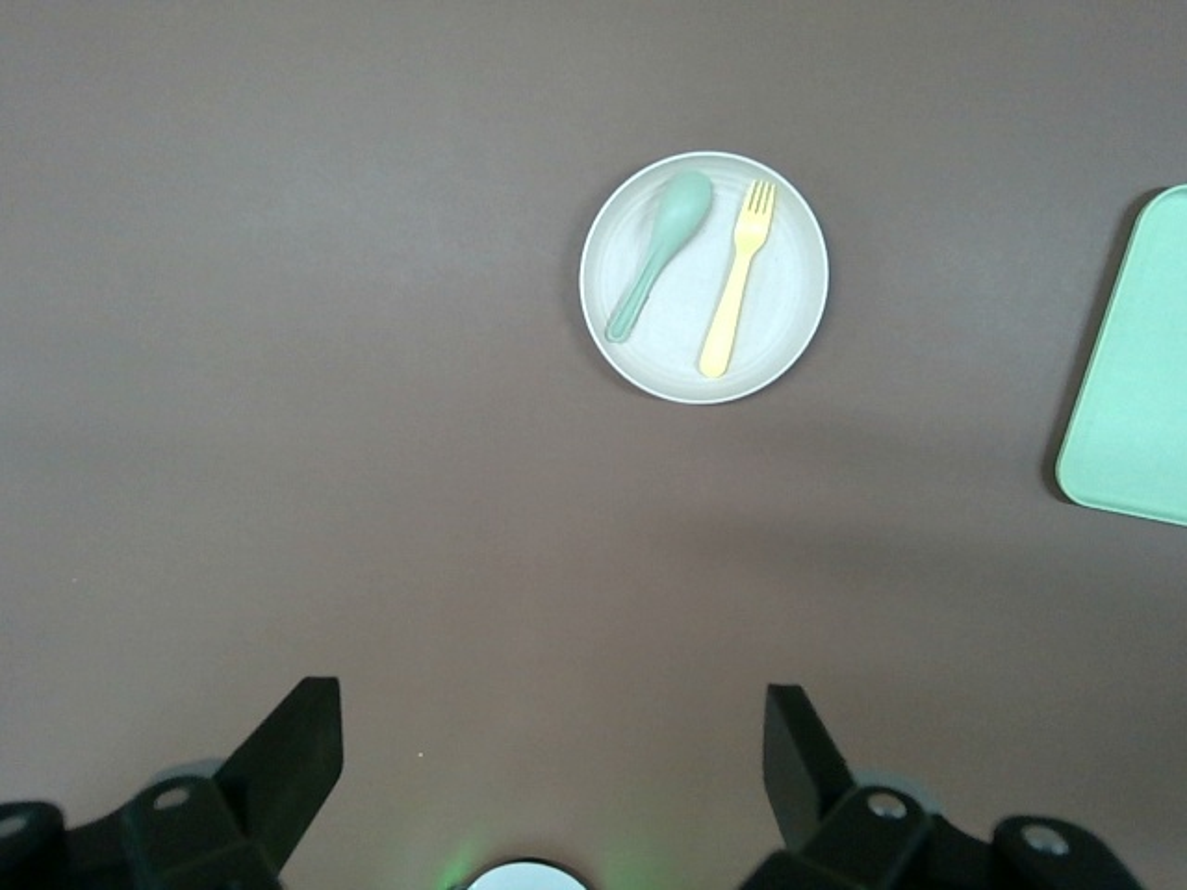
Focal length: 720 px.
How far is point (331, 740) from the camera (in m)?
0.148
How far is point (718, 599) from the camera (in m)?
0.619
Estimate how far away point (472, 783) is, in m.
0.663
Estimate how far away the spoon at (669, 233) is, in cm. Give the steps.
Physical span ~ 14.5 cm
Edge pixels: (615, 342), (700, 173)
Span in pixels = sqrt((700 - 615)**2 + (342 - 173)**2) = 189 px
Depth = focal length * physical span / span in pixels = 720 * 14.5 / 189 = 55.2 cm
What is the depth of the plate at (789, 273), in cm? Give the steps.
Physical span ~ 19.4 cm
Edge pixels: (704, 152), (704, 403)
Span in pixels = 403 - 152 = 251 px
Depth = focal length * physical span / span in pixels = 720 * 19.4 / 251 = 55.6 cm
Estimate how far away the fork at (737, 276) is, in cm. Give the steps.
Physical span ~ 15.5 cm
Edge pixels: (707, 376), (766, 182)
Span in pixels = sqrt((766 - 707)**2 + (376 - 182)**2) = 203 px
Depth = focal length * physical span / span in pixels = 720 * 15.5 / 203 = 55.0 cm
